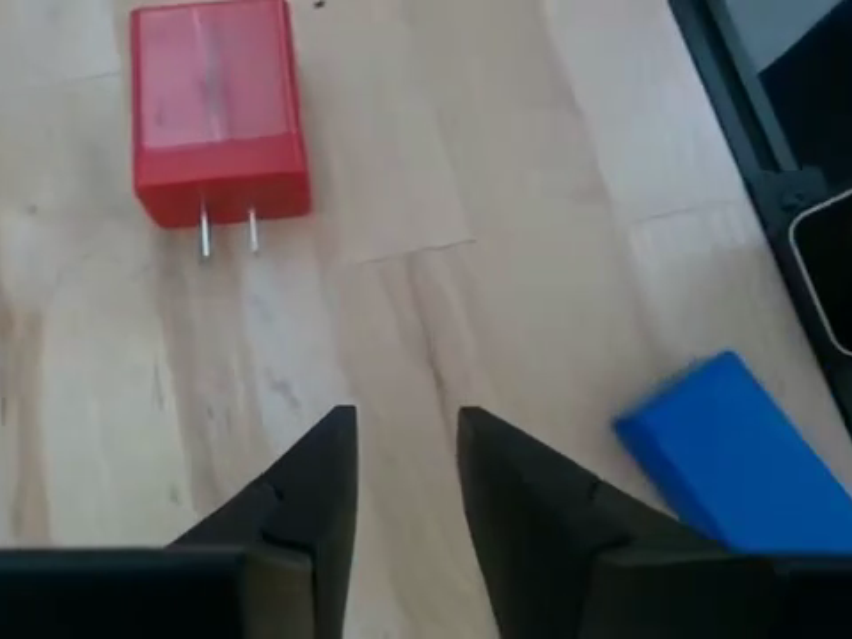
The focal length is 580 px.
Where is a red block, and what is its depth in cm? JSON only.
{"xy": [215, 100], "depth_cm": 14.4}
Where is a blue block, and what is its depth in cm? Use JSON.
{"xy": [744, 480], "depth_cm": 14.1}
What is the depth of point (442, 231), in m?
0.170
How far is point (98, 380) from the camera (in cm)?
15.7
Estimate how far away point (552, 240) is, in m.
0.170
